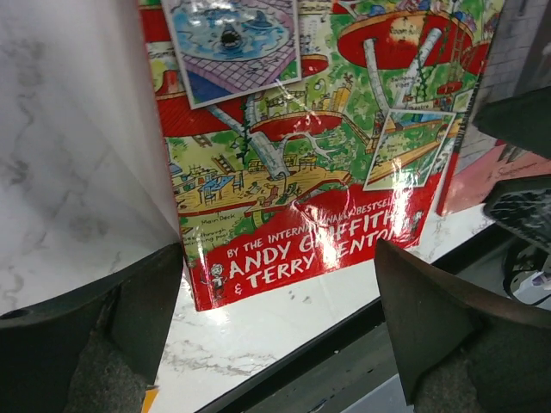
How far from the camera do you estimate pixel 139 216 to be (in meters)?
0.134

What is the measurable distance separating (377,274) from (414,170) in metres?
0.055

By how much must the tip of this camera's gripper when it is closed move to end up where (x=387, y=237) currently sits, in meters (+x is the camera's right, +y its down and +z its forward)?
(0.059, -0.003, 0.030)

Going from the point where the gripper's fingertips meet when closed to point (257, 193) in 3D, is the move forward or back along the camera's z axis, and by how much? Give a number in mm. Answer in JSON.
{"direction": "back", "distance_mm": 18}

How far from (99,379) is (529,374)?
0.092 meters

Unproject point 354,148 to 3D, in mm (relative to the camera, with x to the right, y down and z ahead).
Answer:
(30, -25, 139)

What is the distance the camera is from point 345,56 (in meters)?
0.116

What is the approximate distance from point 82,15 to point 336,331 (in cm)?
25.7

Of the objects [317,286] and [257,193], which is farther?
[317,286]

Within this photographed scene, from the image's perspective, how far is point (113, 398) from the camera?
0.089 m

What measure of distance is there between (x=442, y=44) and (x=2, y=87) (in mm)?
149

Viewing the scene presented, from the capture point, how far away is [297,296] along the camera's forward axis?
0.210 metres

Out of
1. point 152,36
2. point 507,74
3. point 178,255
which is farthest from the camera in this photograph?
point 507,74

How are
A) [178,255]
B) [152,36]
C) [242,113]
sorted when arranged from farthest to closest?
[178,255]
[242,113]
[152,36]

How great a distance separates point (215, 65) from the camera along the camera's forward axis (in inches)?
3.92

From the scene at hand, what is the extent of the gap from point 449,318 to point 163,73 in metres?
0.100

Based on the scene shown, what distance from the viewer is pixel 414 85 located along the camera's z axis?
13.4 cm

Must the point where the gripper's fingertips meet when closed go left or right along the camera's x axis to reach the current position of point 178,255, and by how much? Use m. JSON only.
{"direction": "left", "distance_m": 0.042}

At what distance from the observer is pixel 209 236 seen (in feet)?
0.436

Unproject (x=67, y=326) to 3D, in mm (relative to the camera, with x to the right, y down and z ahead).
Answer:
(-45, 25, 70)

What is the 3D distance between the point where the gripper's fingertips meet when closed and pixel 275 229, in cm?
1.0

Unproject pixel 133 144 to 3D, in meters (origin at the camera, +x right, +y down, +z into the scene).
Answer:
(-0.052, -0.022, 0.118)

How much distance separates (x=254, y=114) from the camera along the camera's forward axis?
113 millimetres

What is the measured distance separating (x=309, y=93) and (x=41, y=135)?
8.7 cm

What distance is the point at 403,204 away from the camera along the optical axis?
0.171 metres

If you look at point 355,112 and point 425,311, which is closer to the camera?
point 425,311
